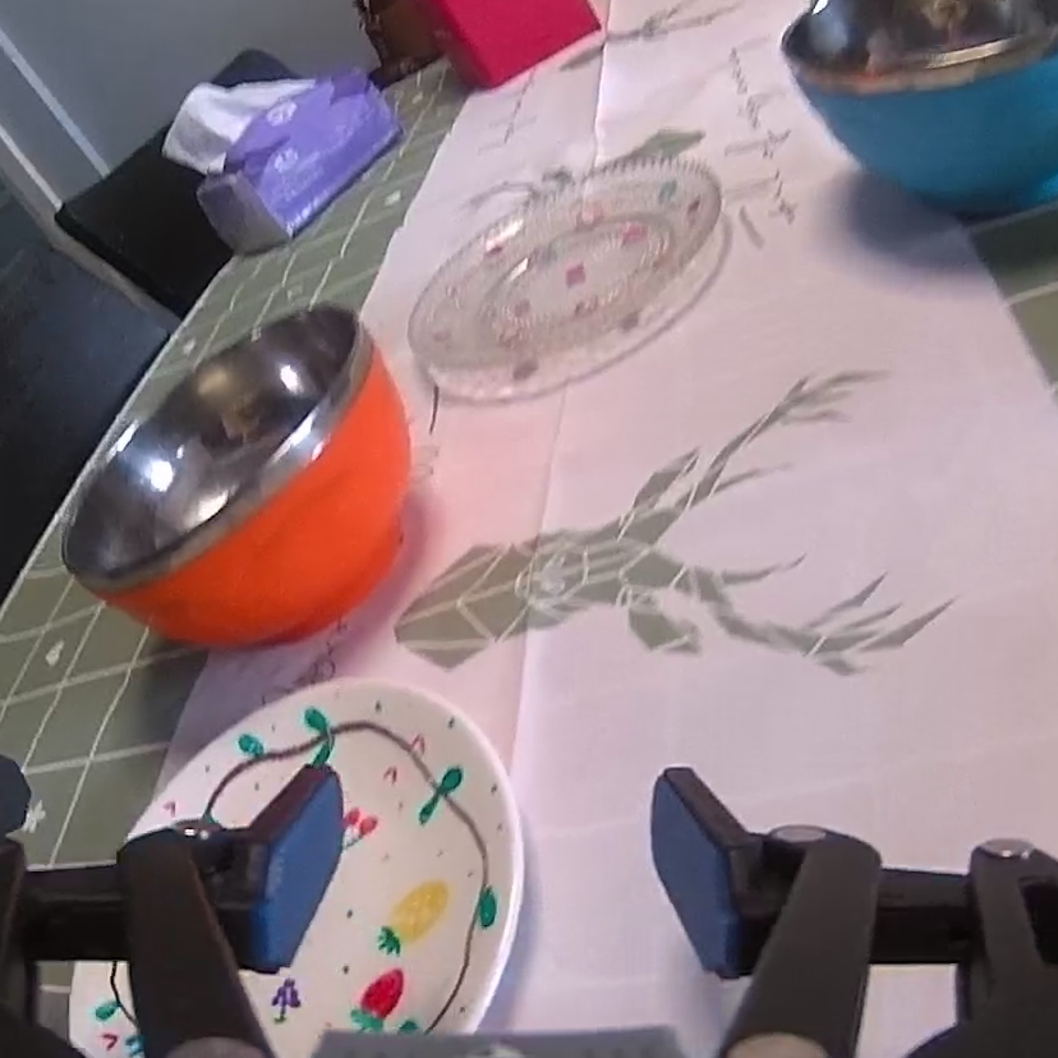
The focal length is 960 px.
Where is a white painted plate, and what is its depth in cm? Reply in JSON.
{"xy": [412, 929], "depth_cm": 21.4}
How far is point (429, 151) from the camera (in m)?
0.681
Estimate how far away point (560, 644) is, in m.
0.257
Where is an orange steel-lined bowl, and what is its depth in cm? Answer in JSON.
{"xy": [242, 514], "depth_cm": 25.7}
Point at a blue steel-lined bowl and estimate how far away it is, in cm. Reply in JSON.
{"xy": [973, 76], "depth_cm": 22.9}
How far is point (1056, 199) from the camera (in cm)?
27.4
